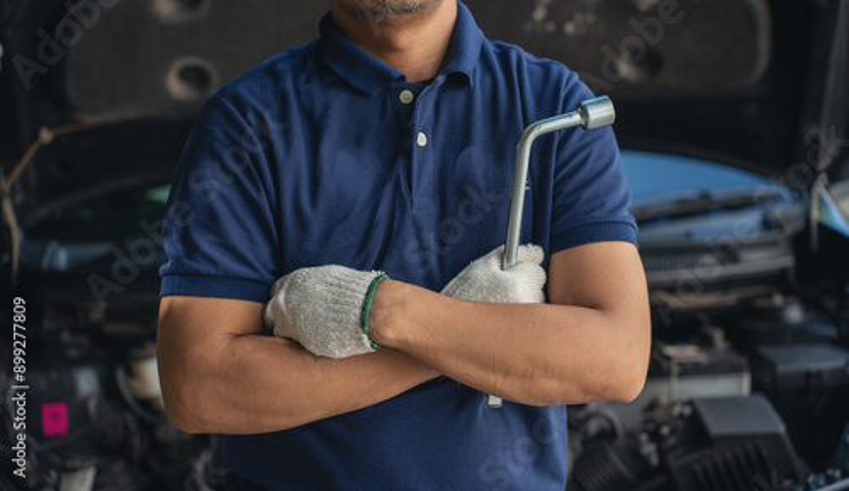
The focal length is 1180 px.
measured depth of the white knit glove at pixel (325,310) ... 120 cm
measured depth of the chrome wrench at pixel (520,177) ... 121 cm
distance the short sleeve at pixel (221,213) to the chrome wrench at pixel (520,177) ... 32 cm
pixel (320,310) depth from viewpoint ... 120 cm
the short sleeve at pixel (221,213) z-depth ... 127 cm
